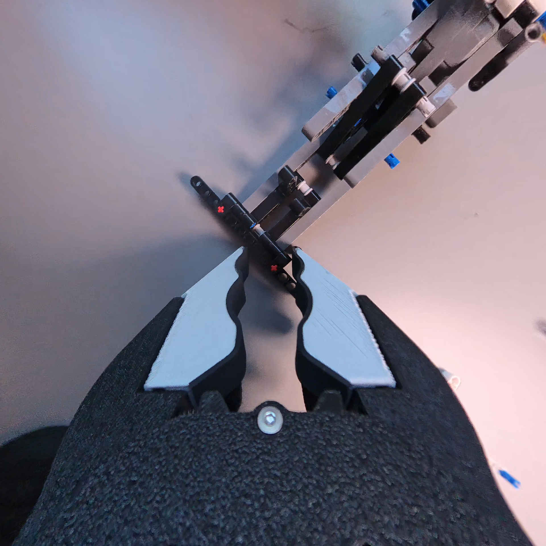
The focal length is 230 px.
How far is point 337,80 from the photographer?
159 millimetres

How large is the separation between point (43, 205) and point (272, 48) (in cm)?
18.4

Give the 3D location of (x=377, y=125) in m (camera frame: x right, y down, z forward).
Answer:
(0.053, -0.075, 0.117)

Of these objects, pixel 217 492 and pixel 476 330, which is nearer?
pixel 217 492

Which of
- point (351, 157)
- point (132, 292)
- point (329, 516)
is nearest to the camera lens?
point (329, 516)

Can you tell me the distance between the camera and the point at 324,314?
0.086 meters

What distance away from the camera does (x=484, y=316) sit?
16.3 cm

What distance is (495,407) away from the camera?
0.533 ft

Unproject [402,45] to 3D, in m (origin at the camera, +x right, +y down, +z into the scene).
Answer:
(0.063, -0.110, 0.111)

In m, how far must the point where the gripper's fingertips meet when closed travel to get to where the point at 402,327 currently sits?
0.105

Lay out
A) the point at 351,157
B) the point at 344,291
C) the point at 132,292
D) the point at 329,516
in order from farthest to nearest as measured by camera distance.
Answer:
1. the point at 132,292
2. the point at 351,157
3. the point at 344,291
4. the point at 329,516

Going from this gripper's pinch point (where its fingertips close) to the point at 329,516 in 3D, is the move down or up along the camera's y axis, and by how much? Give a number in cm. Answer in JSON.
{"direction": "down", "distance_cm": 5.6}

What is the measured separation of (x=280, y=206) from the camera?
145 millimetres

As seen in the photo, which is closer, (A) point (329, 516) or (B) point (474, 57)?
(A) point (329, 516)

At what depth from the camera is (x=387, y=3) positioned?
0.161 metres

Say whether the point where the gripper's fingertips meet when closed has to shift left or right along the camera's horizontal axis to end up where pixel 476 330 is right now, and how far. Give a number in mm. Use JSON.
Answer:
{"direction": "right", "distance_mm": 144}

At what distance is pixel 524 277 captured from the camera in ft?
0.541

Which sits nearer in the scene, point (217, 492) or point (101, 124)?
point (217, 492)

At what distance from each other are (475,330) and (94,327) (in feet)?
0.851

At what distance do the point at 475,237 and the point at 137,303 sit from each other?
0.237 m

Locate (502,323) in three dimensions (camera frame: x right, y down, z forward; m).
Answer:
(0.164, 0.036, 0.164)

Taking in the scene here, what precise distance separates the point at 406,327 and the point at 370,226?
0.245 ft

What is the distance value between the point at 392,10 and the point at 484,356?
25.3cm

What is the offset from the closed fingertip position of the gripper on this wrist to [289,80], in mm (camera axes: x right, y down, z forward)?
(11, -118, 5)

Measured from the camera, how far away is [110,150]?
150 mm

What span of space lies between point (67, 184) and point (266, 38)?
0.540 feet

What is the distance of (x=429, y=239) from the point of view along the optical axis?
16.2 centimetres
